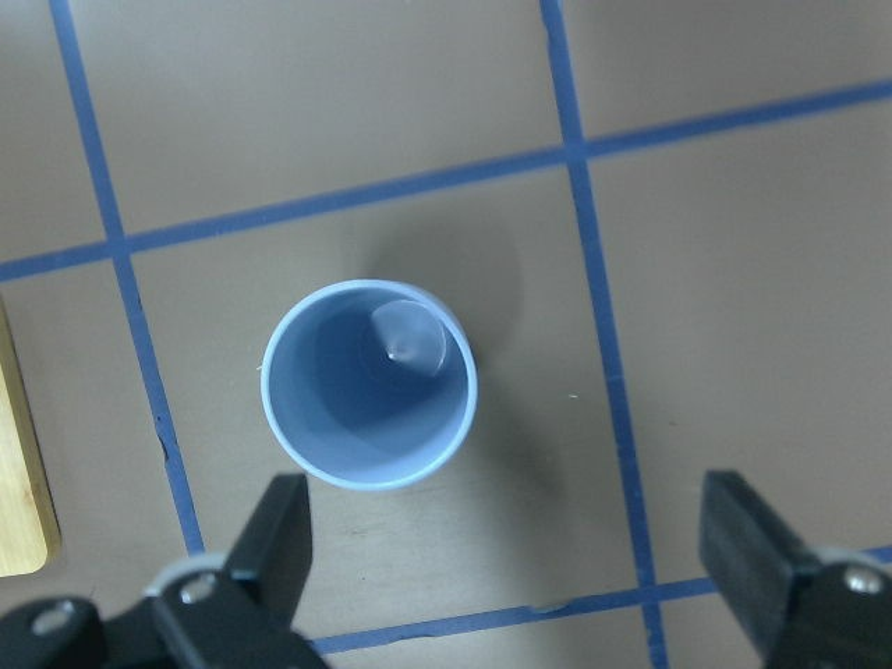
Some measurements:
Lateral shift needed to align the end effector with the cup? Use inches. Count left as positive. +2.4
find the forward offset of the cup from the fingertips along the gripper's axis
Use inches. 7.2
